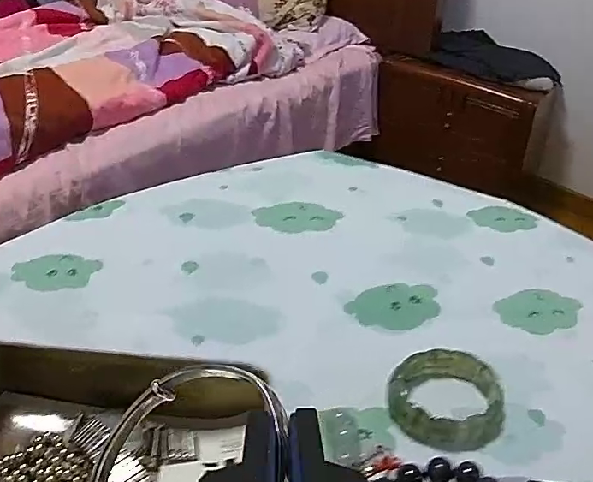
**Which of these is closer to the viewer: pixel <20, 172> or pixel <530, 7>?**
pixel <20, 172>

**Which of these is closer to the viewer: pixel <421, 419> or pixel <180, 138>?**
pixel <421, 419>

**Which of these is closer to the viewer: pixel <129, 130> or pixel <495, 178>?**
pixel <129, 130>

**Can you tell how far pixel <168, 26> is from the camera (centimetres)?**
135.4cm

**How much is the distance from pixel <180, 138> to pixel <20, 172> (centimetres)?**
34.6cm

